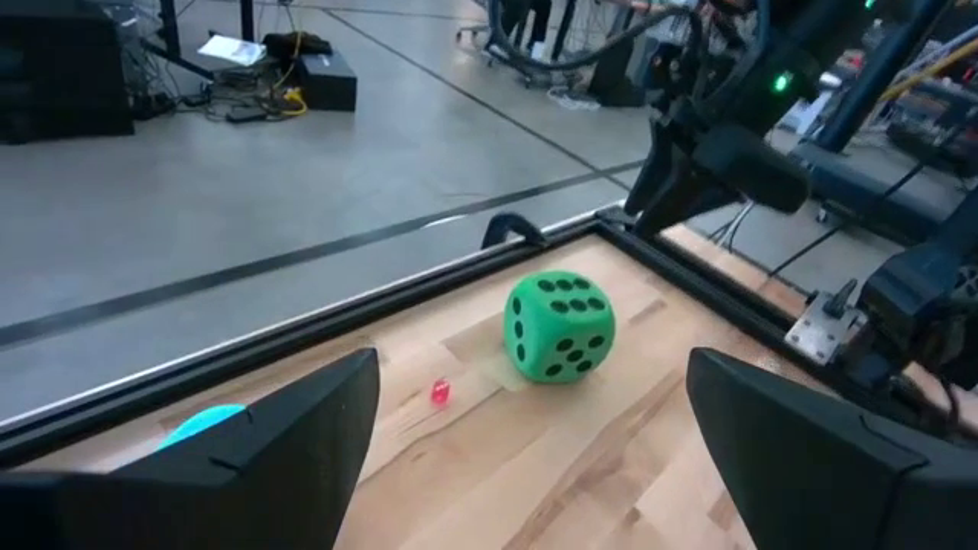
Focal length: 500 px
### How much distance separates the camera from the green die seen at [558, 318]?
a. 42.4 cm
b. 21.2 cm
a. 42.4 cm

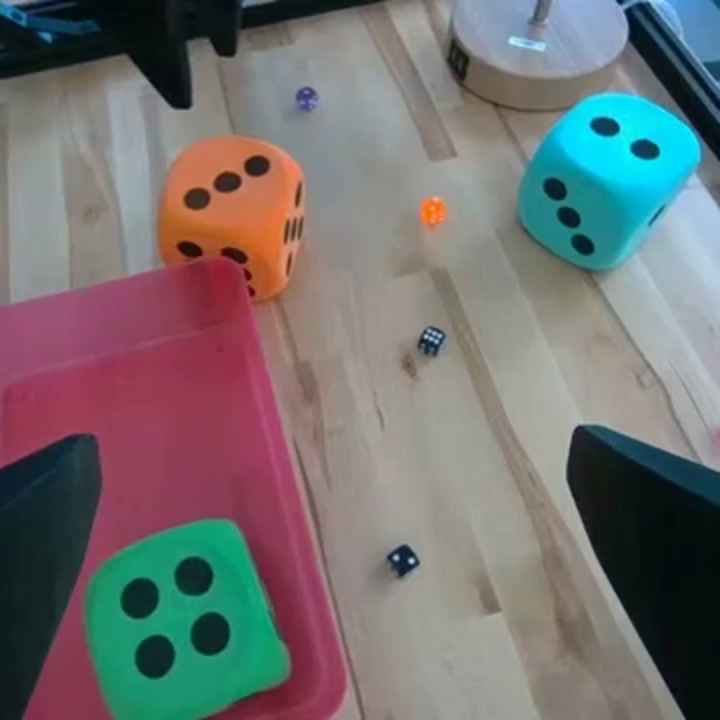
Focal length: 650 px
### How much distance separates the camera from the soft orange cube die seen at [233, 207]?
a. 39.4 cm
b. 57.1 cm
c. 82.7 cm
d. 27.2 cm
a. 39.4 cm

